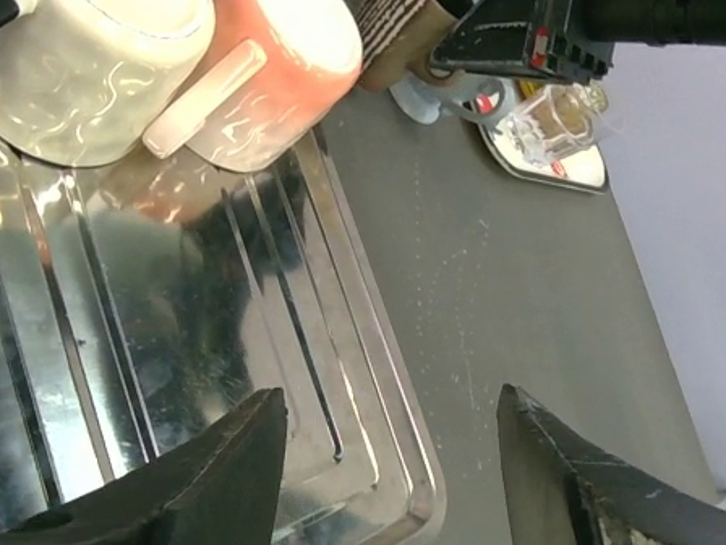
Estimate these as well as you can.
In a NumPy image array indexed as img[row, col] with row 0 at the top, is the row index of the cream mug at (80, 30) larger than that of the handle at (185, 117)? No
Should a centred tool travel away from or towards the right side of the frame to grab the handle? Away from
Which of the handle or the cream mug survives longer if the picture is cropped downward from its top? The handle
